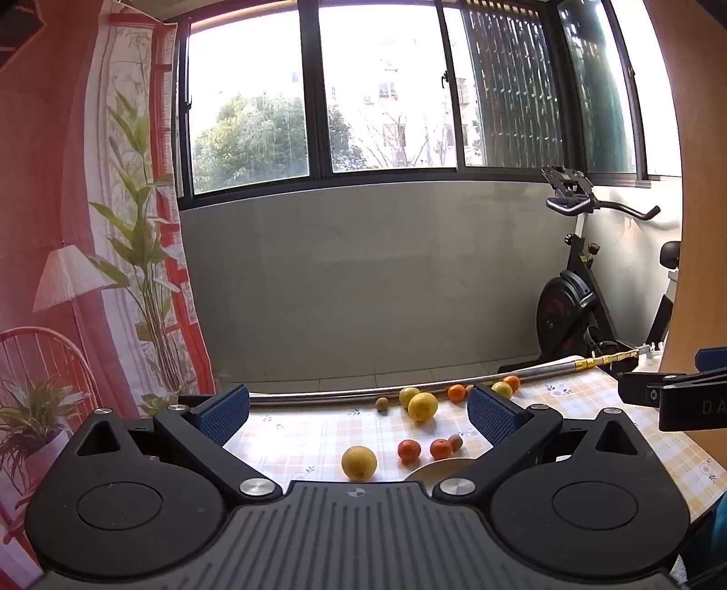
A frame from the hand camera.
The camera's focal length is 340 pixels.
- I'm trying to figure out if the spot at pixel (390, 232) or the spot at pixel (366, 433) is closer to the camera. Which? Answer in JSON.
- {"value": "spot at pixel (366, 433)"}
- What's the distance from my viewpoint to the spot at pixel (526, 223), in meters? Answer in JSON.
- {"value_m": 1.59}
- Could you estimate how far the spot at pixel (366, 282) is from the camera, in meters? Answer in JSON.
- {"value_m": 1.67}
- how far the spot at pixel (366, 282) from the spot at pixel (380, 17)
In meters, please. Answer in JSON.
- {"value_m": 1.54}
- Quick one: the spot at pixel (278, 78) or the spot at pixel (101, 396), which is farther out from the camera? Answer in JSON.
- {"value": "spot at pixel (278, 78)"}
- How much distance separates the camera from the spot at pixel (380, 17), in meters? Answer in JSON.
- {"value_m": 1.39}
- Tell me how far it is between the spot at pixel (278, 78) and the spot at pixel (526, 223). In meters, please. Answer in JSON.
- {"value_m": 1.54}
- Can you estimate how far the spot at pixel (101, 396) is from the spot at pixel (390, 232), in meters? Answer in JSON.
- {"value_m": 1.37}
